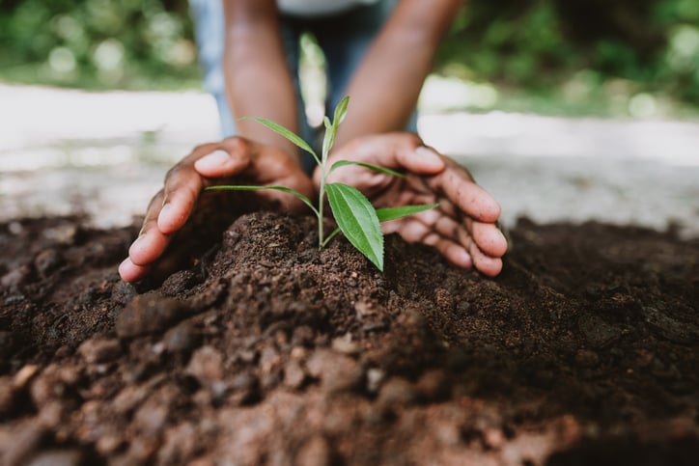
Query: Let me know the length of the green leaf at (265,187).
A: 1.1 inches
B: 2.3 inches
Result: B
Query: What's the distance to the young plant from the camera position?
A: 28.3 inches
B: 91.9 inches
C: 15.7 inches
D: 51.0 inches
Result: C
